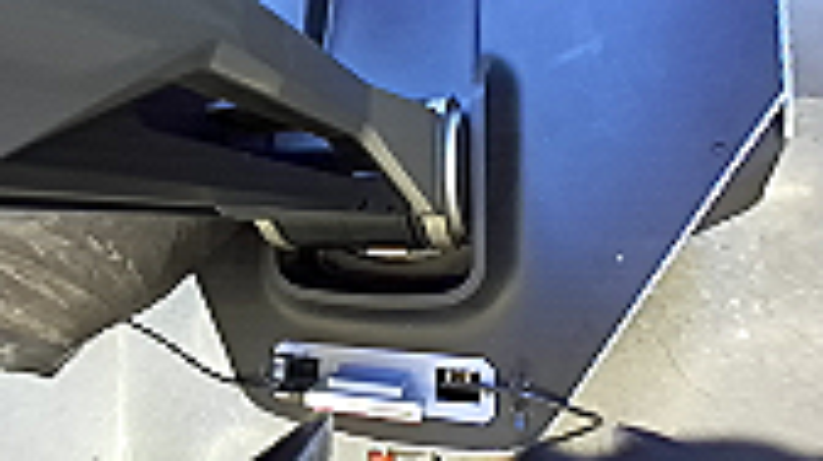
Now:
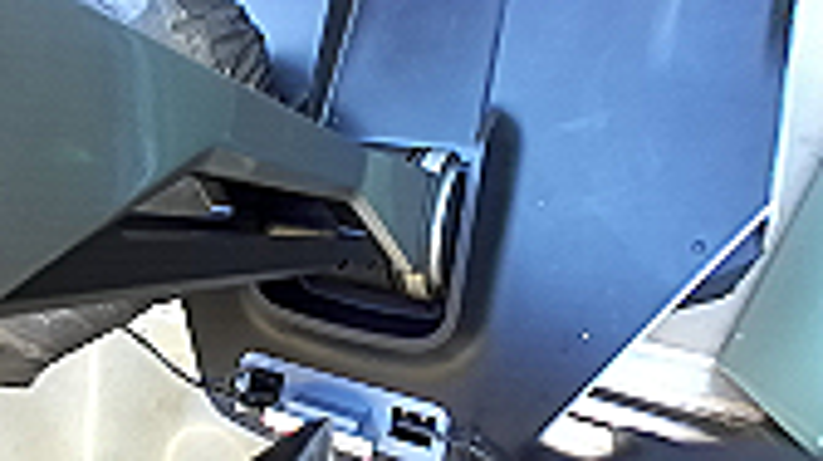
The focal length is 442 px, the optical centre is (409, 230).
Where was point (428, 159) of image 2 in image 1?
[430, 104]
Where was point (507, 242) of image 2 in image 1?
[522, 181]
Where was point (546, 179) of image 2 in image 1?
[550, 111]
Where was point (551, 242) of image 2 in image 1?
[566, 172]
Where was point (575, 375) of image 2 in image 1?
[616, 300]
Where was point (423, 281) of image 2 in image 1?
[445, 228]
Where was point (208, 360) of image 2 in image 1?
[240, 358]
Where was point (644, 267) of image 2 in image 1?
[665, 178]
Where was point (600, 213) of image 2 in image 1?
[610, 134]
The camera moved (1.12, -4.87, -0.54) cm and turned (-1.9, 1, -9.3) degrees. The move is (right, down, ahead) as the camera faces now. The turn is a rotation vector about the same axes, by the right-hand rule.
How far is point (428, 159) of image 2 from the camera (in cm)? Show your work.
In image 1: (430, 104)
Lens distortion: small
Corrected for the turn = (430, 104) rotated by (1.9, -1, 9.3) degrees = (444, 93)
Parallax in y = 93 − 159 = -66 px
Pixels from centre = 93 − 230 = -137 px
Depth = (focal length × move down − pixels from centre × move ahead) ÷ parallax = (442 × (-4.87) − (-137) × (-0.54)) ÷ (-66) = (-2152.54 − 73.98) ÷ (-66) = -2226.52 ÷ (-66) = 33.7 cm
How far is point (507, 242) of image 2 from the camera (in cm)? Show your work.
In image 1: (522, 181)
Lens distortion: small
Corrected for the turn = (522, 181) rotated by (1.9, -1, 9.3) degrees = (522, 185)
Parallax in y = 185 − 242 = -57 px
Pixels from centre = 185 − 230 = -45 px
Depth = (focal length × move down − pixels from centre × move ahead) ÷ parallax = (442 × (-4.87) − (-45) × (-0.54)) ÷ (-57) = (-2152.54 − 24.3) ÷ (-57) = -2176.84 ÷ (-57) = 38.2 cm
